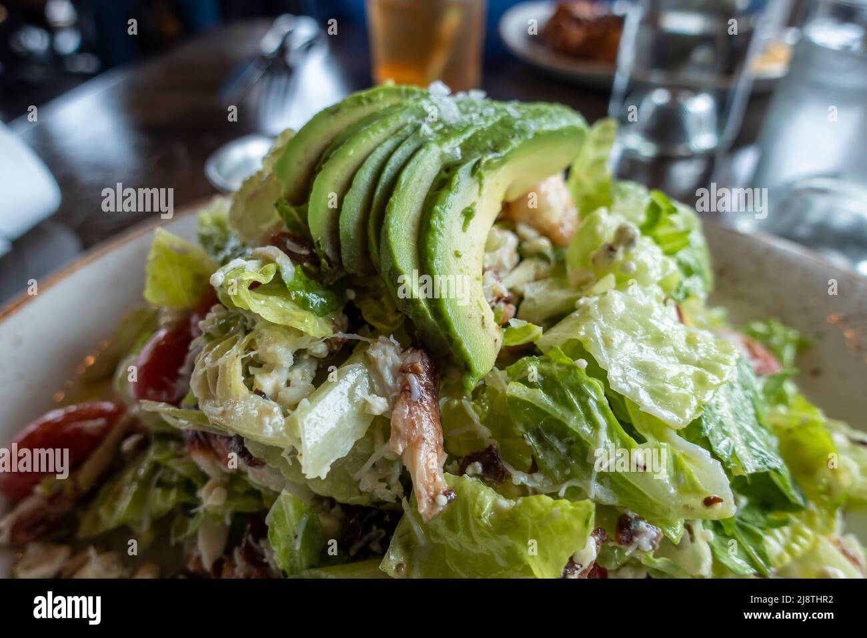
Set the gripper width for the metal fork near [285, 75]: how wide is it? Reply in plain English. 2.1 centimetres
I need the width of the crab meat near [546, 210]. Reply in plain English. Roughly 1.9 centimetres.
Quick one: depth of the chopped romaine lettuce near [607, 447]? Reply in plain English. Around 22.3 centimetres.
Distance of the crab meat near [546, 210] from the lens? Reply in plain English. 26.8 centimetres from the camera.
